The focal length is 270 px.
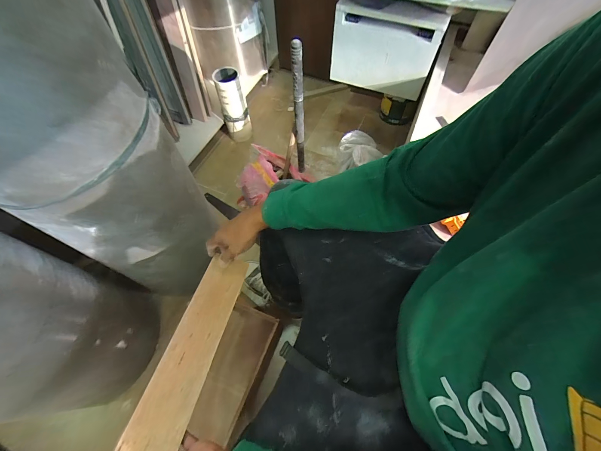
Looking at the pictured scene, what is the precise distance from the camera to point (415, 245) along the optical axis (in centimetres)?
50.1

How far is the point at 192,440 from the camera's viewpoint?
1.404 feet

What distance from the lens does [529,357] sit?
0.703ft

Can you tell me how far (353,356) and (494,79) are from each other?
1051mm

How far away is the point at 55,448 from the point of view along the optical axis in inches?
30.28

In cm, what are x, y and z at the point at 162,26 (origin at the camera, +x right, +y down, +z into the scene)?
(-49.9, -71.9, 98.1)

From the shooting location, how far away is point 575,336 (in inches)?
7.38

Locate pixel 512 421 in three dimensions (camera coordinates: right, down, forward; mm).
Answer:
(176, 163, 226)

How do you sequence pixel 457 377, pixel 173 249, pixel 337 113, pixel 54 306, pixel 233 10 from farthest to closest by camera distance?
pixel 337 113 > pixel 233 10 > pixel 173 249 > pixel 54 306 > pixel 457 377

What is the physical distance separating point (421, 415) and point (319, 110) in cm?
140.8

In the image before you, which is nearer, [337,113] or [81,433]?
[81,433]

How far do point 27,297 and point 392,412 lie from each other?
0.640 metres

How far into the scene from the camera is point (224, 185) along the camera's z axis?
1248 millimetres

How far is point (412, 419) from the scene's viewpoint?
1.187 ft

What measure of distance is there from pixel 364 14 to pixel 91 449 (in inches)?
62.51

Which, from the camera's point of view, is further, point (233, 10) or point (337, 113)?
point (337, 113)

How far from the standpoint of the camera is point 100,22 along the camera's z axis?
0.412 meters

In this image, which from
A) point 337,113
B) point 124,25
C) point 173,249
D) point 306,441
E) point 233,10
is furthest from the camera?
point 337,113

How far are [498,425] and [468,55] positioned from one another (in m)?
1.292

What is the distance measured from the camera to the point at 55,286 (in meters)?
0.542

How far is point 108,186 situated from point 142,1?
79.2 centimetres

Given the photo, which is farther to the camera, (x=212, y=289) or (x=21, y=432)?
(x=21, y=432)

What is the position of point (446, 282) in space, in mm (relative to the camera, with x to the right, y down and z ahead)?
(162, 63, 301)
